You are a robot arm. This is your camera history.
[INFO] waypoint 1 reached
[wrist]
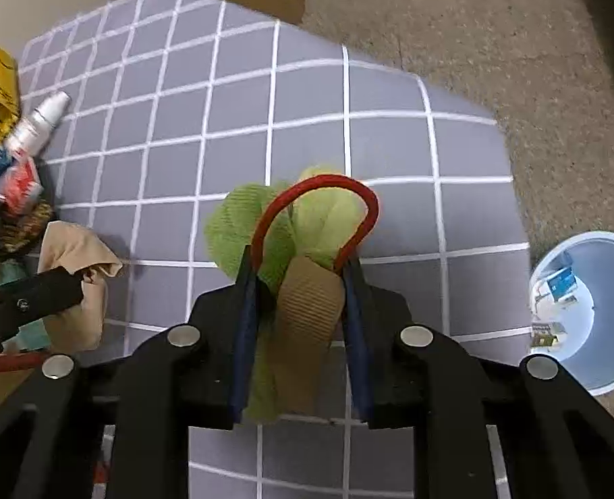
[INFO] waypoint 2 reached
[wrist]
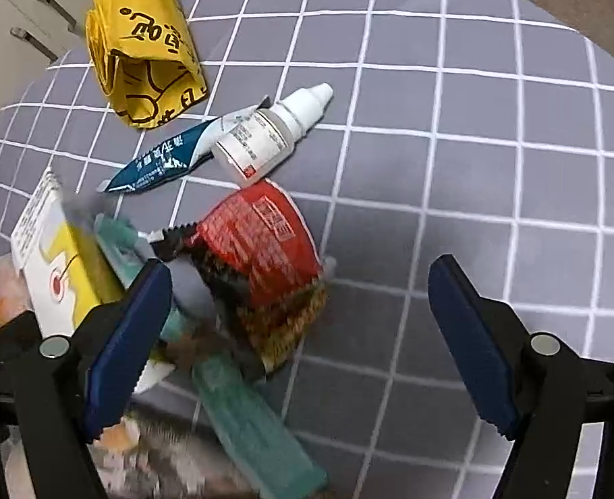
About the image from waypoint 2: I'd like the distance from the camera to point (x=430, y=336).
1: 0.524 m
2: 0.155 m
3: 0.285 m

2

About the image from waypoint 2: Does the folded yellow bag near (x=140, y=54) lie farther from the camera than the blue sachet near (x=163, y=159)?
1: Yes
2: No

2

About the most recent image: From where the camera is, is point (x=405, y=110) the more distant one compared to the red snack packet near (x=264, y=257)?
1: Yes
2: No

1

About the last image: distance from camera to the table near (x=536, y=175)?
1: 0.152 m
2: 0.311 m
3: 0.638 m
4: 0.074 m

1

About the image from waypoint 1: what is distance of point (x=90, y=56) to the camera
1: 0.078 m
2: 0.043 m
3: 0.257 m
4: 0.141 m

3

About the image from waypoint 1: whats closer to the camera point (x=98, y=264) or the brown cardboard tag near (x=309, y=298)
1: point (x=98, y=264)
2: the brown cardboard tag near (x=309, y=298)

2

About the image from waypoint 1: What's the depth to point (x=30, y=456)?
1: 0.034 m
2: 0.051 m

2

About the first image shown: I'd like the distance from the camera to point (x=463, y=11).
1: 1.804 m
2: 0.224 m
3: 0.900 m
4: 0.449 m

3

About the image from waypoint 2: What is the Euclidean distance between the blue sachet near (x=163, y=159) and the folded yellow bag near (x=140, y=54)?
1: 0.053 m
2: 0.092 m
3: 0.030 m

1

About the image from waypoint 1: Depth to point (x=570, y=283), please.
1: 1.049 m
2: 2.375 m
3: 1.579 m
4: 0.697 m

4

